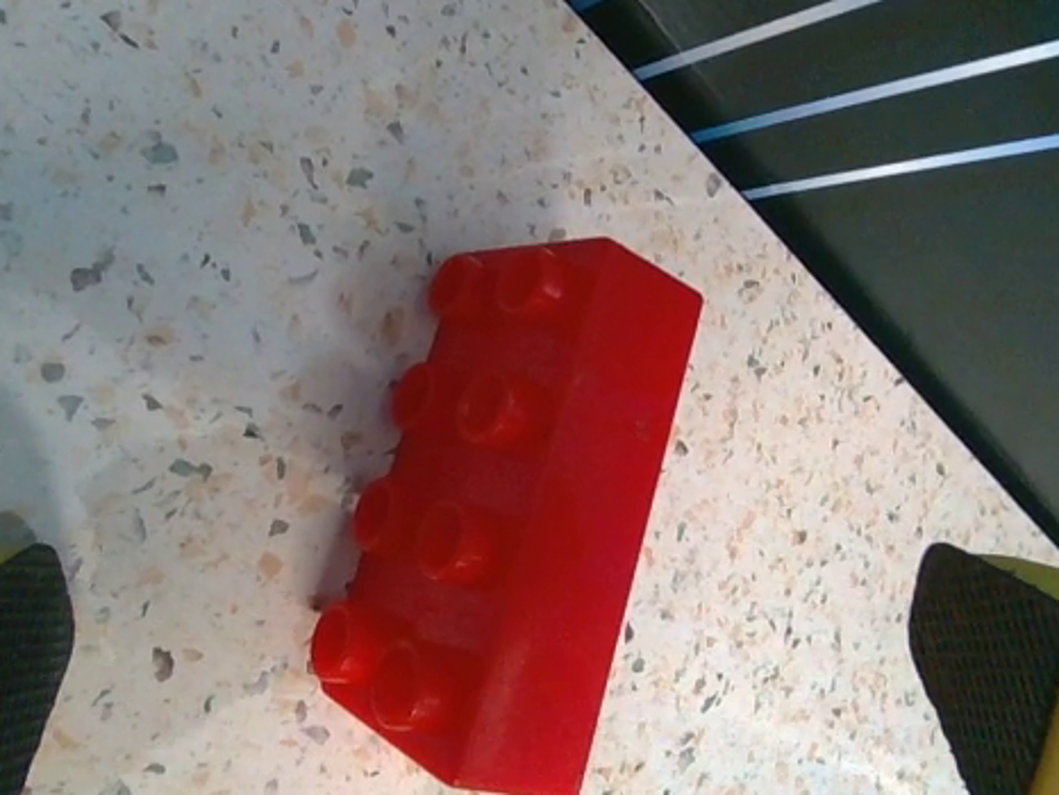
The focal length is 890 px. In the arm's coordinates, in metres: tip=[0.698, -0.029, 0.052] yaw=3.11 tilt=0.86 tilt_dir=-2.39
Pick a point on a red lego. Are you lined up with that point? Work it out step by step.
Red lego: pixel (467, 646)
Where the gripper would land, going straight down: (433, 576)
Gap right in the image ≈ 0.002 m
Gap up in the image ≈ -0.008 m
Image right, in the arm's axes = (cos(yaw), sin(yaw)) = (cos(3.11), sin(3.11)) = (-1.000, 0.032)
Image up, in the arm's axes = (-sin(yaw), cos(yaw)) = (-0.032, -1.000)
Move = gap right · image right + gap up · image up = 0.002 · (-1.000, 0.032) + (-0.008) · (-0.032, -1.000) = (-0.002, 0.008) m
Target = tip + move = (0.698, -0.029) + (-0.002, 0.008) = (0.696, -0.021) m
Distance to move = √((-0.002)² + 0.008²) = 0.008 m
Lined up (within 0.02 m)? 0.008 < 0.02, so yes
